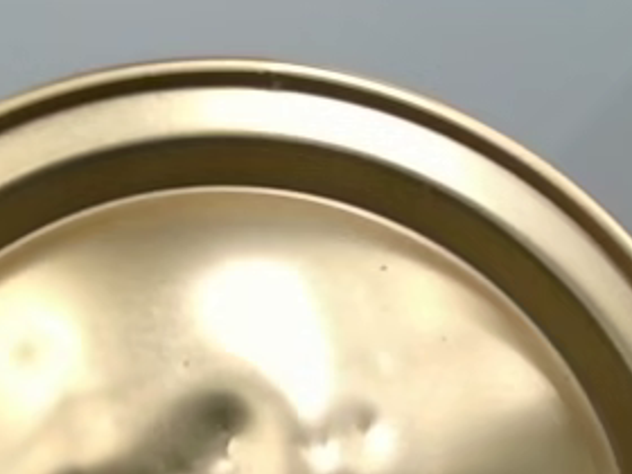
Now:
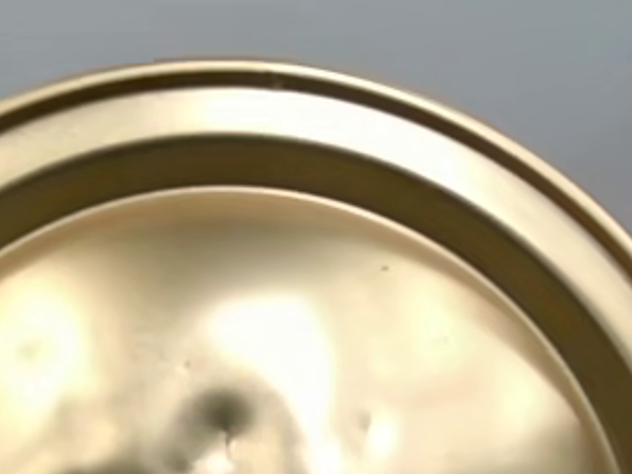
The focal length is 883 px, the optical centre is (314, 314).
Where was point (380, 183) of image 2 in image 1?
moved
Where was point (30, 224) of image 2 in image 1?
moved
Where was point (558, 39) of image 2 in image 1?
hidden
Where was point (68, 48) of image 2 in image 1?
out of view
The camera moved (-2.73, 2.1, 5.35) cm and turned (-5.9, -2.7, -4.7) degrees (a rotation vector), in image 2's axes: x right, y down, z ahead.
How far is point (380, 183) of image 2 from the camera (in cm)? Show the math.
Match in image 1: it moved, so can't triangulate
Estimated depth ~ 15.4 cm
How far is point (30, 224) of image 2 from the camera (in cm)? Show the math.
Match in image 1: it moved, so can't triangulate
Estimated depth ~ 15.2 cm
